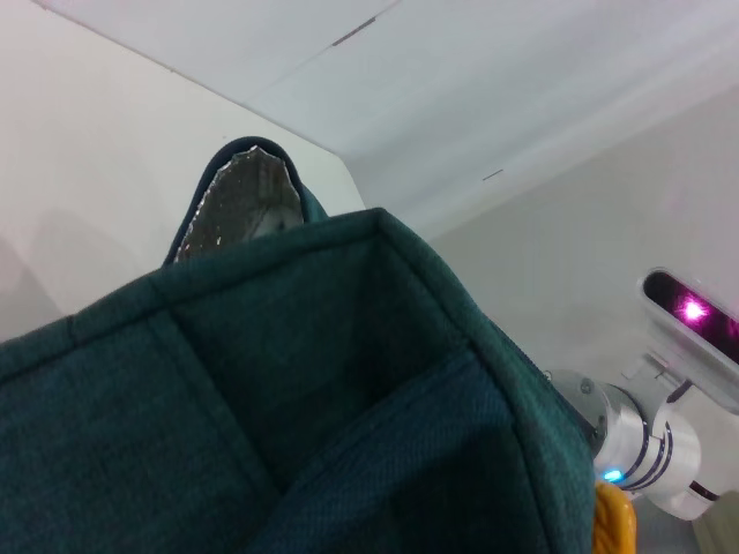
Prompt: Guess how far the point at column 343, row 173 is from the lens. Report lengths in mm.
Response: 864 mm

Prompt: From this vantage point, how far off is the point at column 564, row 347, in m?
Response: 1.644 m

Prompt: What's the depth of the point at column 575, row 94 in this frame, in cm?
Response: 102.9 cm

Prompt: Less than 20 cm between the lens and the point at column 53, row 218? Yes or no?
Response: no

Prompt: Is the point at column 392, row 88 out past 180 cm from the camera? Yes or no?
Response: no

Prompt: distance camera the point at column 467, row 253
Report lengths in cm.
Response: 166.2 cm

